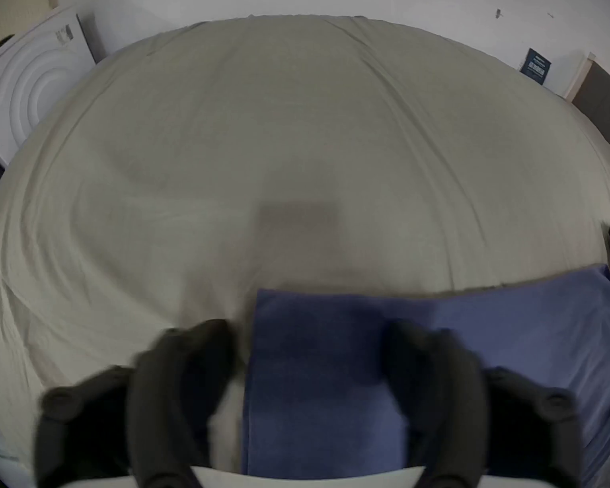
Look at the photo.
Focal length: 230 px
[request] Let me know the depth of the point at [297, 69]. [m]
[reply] 0.218 meters
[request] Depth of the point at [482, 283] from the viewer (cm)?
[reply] 11.3 centimeters
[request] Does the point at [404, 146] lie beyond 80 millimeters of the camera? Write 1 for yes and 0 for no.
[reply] 1
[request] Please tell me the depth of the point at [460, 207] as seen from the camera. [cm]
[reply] 13.4 centimeters
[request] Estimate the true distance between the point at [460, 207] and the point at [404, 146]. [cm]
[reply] 6.6 centimeters
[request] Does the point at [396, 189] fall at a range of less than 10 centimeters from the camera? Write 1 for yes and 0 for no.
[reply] 0
